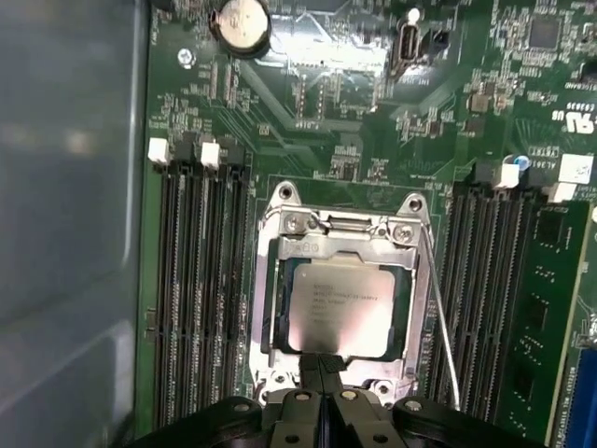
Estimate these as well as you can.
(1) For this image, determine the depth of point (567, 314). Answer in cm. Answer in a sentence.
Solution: Point (567, 314) lies at roughly 13.2 cm from the camera.
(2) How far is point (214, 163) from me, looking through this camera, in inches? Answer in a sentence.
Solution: Along the camera's viewing axis, point (214, 163) is 5.6 in out.
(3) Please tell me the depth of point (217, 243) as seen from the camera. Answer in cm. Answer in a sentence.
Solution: Point (217, 243) has a depth from the camera of 16.3 cm.
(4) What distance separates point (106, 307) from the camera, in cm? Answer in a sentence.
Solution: The range from the camera to point (106, 307) is 14.8 cm.
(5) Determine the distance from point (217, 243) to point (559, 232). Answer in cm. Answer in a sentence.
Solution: The segment joining point (217, 243) and point (559, 232) has a length of 13.7 cm.
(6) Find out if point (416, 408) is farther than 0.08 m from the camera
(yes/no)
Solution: Yes
